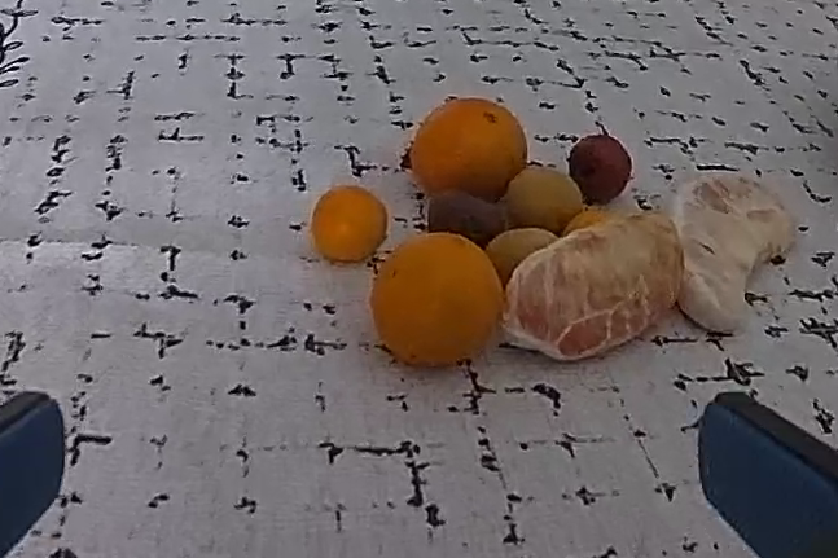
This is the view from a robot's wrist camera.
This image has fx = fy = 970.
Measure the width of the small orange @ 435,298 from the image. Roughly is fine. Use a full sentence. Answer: Side to side, the width of the small orange @ 435,298 is about 0.04 m.
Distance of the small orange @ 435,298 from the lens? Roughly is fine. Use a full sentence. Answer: As far as I can tell, the small orange @ 435,298 is 0.27 m from the camera.
